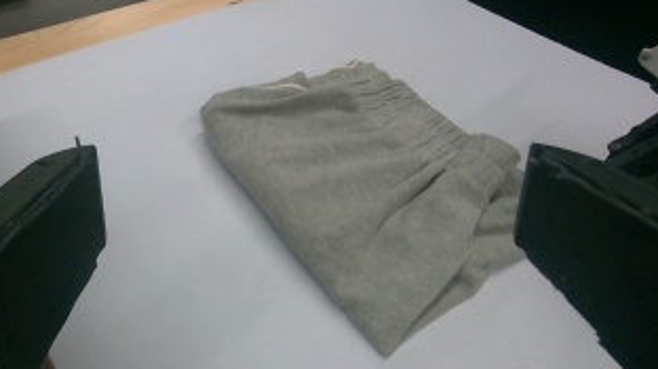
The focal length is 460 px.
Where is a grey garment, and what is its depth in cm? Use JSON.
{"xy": [384, 190], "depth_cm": 32.1}
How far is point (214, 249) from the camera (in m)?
0.306
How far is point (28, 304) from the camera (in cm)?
6.6
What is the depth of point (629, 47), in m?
0.970
